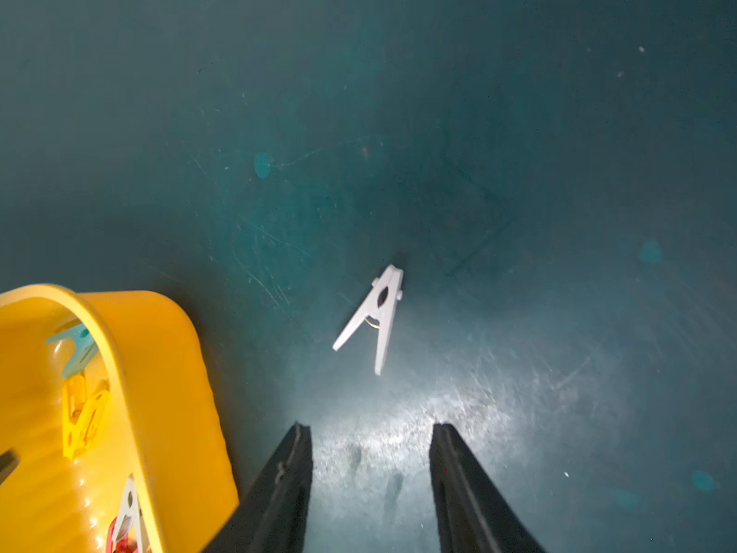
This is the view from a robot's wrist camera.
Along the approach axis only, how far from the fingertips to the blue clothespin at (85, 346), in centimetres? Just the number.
12.0
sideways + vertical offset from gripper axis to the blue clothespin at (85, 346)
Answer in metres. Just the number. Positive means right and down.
[-0.207, 0.060]
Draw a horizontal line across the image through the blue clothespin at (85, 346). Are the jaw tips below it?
yes
